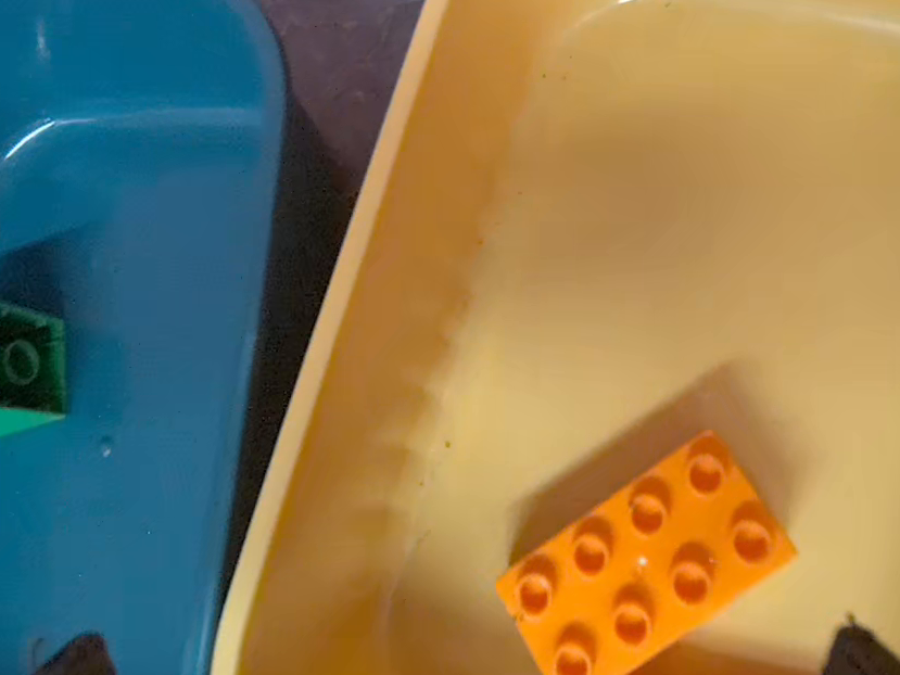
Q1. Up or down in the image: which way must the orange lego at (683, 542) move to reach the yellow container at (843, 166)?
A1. up

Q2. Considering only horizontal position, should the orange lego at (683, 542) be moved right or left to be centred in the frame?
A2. left

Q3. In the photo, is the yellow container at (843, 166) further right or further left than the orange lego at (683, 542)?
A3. right

